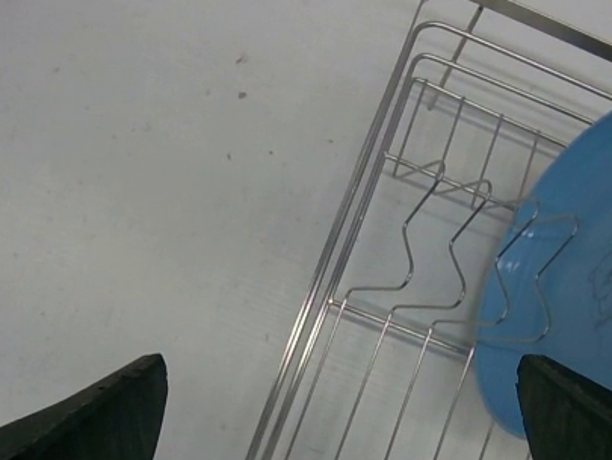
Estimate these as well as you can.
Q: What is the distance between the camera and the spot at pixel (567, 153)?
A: about 37.3 cm
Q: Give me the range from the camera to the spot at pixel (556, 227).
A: about 36.7 cm
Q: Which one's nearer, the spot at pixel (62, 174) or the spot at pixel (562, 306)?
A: the spot at pixel (562, 306)
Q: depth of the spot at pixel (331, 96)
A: about 44.0 cm
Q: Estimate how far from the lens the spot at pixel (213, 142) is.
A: about 42.6 cm
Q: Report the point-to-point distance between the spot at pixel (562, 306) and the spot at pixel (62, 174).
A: about 33.2 cm
